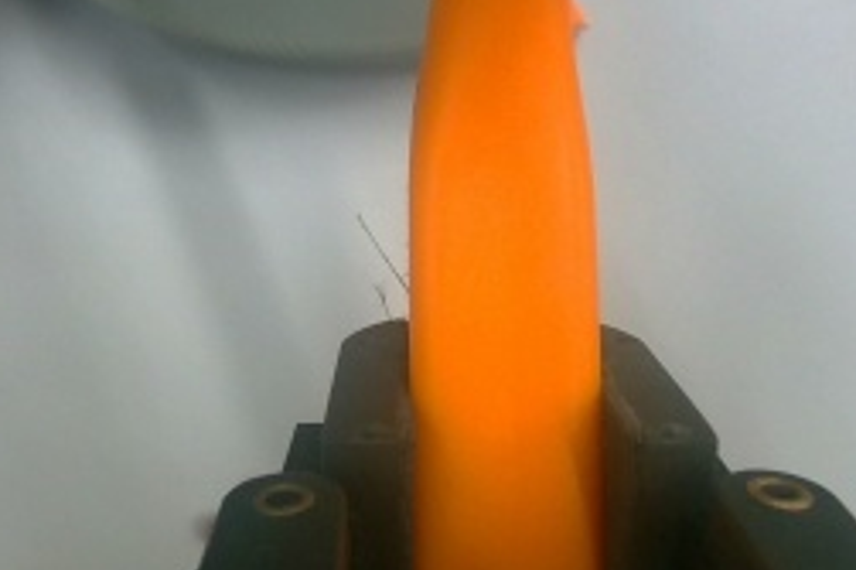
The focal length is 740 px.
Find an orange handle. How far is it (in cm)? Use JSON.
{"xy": [506, 271], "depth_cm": 7.0}
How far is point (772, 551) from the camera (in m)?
0.06
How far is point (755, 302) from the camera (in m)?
0.23
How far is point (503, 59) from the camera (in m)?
0.07
